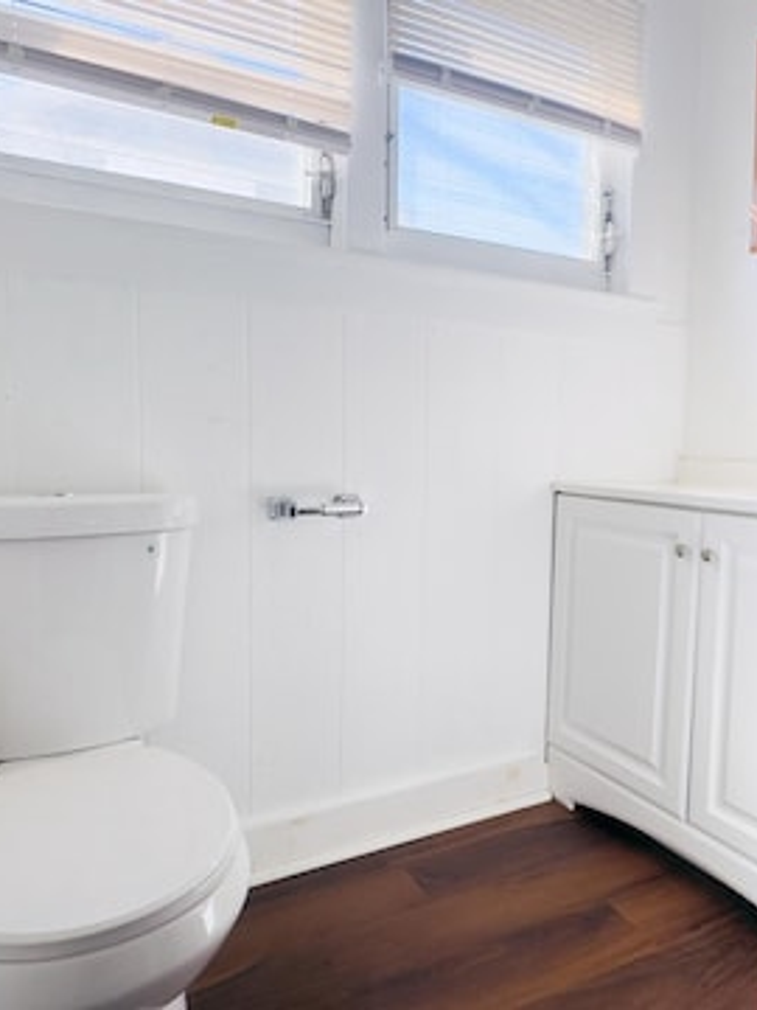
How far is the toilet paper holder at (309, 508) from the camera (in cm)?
143.3
